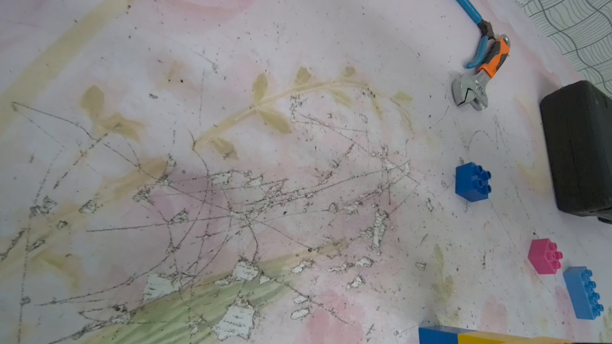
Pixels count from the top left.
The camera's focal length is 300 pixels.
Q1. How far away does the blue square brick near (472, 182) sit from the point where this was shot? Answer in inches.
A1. 13.0

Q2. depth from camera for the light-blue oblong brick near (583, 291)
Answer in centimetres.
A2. 42.3

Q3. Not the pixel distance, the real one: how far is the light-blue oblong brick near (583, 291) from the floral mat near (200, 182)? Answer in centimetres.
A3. 53.3

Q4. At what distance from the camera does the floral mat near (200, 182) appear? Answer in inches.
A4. 7.9

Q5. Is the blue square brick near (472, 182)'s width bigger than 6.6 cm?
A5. No.

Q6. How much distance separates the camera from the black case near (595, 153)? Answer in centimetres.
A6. 43.3

